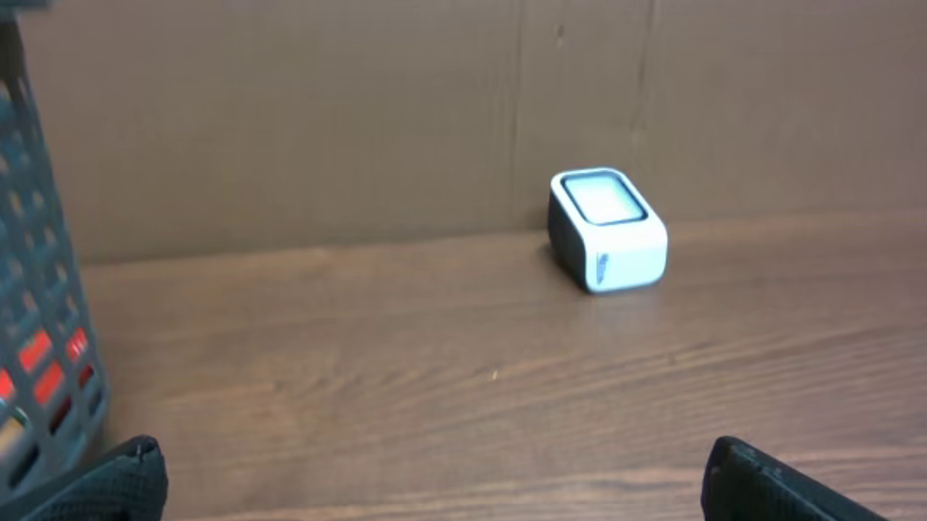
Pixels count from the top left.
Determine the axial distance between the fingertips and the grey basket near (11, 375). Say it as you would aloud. Twelve centimetres.
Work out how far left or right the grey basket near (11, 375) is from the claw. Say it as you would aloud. Nineteen centimetres left.
